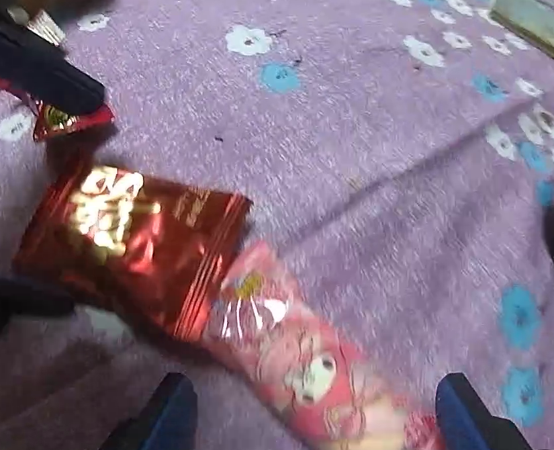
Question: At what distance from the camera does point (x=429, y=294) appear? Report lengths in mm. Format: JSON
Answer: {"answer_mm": 138}

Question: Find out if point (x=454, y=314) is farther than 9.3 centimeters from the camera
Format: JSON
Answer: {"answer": true}

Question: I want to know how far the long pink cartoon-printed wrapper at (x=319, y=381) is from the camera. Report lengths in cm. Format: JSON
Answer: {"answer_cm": 10.6}

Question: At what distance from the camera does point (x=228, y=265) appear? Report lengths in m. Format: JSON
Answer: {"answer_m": 0.129}

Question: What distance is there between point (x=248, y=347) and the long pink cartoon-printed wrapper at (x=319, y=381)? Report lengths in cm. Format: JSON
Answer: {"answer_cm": 2.2}

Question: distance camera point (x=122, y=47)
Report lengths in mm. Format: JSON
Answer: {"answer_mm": 185}

